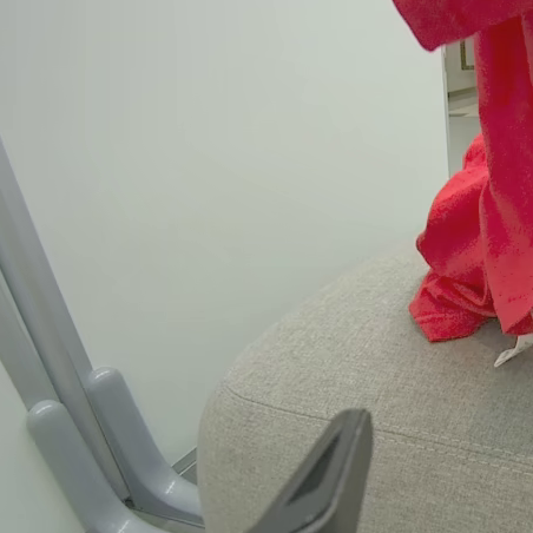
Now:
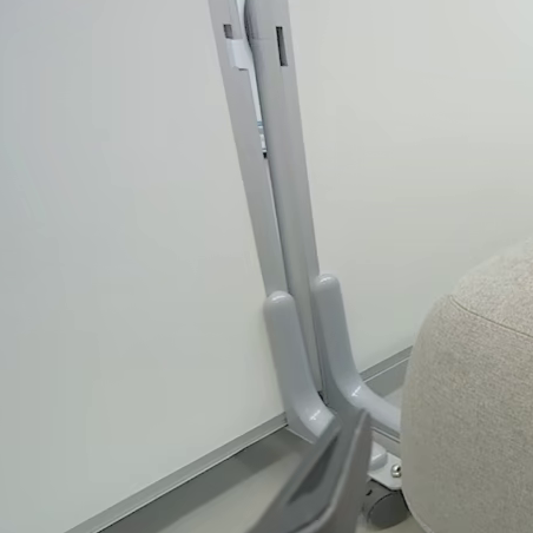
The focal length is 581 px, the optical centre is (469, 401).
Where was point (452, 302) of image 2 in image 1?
[225, 389]
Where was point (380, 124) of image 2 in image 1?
[132, 191]
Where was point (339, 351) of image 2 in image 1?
[138, 450]
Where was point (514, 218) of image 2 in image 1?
[319, 261]
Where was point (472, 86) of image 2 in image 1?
[236, 135]
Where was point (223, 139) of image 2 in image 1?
out of view
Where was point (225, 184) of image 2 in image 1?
out of view
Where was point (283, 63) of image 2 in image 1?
out of view
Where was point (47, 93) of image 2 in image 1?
out of view
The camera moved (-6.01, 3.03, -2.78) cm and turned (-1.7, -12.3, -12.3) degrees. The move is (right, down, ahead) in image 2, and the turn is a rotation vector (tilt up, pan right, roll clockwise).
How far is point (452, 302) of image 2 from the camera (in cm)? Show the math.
Match in image 1: (225, 389)
Lens distortion: small
Corrected for the turn = (225, 389) rotated by (1.7, 12.3, 12.3) degrees = (370, 337)
Parallax in x = 370 − 452 = -82 px
Pixels from centre = 370 − 469 = -99 px
Depth = (focal length × move right − pixels from centre × move ahead) / parallax = (581 × (-6.01) − (-99) × (-2.78)) / (-82) = (-3491.81 − 275.22) / (-82) = -3767.03 / (-82) = 45.9 cm
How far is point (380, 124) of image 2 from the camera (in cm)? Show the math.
Match in image 1: (132, 191)
Lens distortion: too large to triangulate
Depth ≈ 68.5 cm
